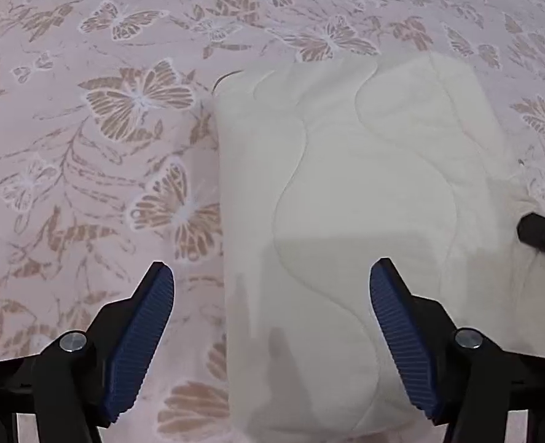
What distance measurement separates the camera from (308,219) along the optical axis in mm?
218

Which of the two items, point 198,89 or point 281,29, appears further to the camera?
point 281,29

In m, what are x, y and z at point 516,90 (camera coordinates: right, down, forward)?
(0.424, -0.210, 0.525)

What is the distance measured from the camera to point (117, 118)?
388 millimetres

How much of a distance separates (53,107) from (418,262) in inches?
16.56

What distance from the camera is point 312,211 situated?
220 mm

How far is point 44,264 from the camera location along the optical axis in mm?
294

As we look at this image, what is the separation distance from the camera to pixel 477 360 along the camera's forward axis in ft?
0.23

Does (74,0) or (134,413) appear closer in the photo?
(134,413)

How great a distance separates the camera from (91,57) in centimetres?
43.6

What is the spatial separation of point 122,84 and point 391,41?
415 millimetres

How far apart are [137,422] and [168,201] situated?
0.20 m

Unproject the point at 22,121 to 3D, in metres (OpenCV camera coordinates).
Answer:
(-0.300, -0.109, 0.369)

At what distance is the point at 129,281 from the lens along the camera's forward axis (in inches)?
11.83

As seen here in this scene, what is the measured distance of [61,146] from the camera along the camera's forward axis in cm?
35.9

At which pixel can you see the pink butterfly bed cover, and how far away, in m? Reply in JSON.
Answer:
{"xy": [56, 86], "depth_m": 0.402}

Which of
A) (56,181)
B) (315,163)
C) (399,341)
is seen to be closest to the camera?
(399,341)

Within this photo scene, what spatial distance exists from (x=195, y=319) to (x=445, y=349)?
24.2 cm

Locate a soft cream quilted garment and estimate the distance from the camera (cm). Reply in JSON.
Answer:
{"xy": [368, 209], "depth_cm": 21.7}
